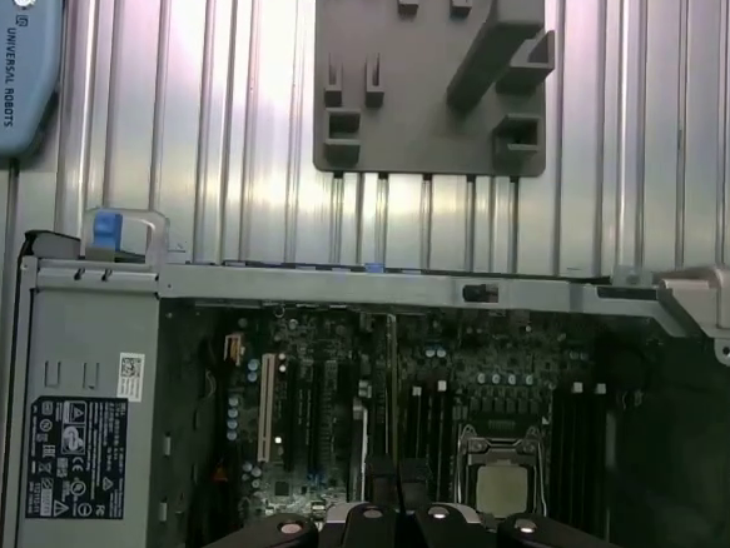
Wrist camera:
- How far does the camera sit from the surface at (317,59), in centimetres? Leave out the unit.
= 44.1
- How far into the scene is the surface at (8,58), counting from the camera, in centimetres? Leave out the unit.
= 39.6
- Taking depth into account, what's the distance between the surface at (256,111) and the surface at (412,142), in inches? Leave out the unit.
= 5.5
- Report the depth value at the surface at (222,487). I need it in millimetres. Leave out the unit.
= 370
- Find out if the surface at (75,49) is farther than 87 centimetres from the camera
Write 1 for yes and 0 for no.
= 0
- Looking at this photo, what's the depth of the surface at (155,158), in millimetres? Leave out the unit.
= 433
